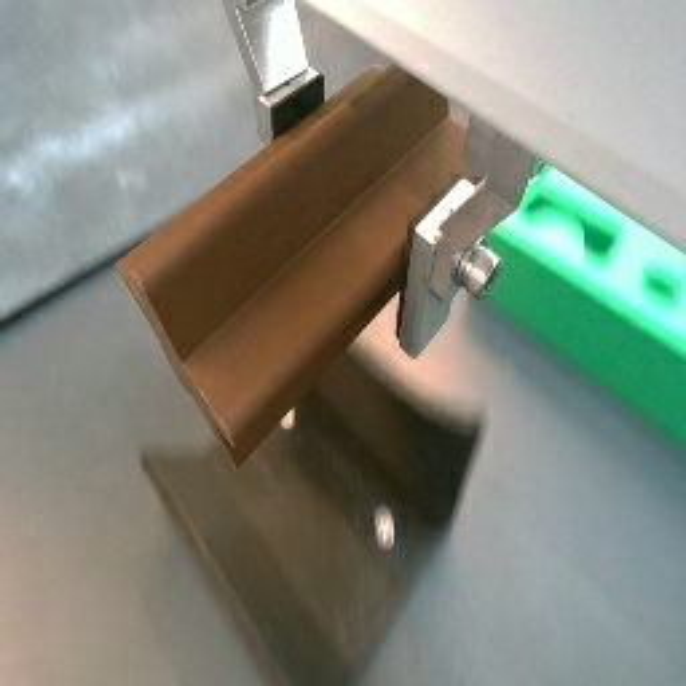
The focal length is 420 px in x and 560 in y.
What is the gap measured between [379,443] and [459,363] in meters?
0.086

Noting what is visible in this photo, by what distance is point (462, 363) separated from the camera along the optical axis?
11.09 inches

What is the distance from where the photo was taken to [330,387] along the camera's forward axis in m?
0.245

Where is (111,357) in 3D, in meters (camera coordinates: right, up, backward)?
(-0.154, -0.008, -0.285)

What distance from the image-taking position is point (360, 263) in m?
0.135

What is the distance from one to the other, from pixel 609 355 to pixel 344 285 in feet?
0.684

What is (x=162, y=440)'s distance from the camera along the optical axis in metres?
0.251

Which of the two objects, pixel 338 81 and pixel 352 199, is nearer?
pixel 352 199

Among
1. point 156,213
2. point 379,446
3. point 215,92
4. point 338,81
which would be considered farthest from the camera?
point 338,81

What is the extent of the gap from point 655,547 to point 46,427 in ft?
1.146

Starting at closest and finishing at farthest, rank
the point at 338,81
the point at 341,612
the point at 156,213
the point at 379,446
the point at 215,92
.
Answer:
the point at 341,612
the point at 379,446
the point at 156,213
the point at 215,92
the point at 338,81

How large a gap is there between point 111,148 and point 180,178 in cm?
5.5

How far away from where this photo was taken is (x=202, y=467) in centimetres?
22.6

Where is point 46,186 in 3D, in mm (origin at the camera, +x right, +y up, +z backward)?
(-218, 89, -313)

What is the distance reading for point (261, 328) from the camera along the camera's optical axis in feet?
0.413

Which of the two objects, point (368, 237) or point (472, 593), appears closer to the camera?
point (368, 237)

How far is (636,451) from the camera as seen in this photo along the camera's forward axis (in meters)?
0.245

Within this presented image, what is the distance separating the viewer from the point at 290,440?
9.53 inches

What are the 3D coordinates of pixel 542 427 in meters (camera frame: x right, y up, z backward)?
(0.127, -0.039, -0.255)

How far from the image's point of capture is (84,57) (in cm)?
33.5

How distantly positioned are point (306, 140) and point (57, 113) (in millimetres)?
291

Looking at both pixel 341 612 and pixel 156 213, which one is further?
pixel 156 213

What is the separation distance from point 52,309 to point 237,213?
10.29 inches
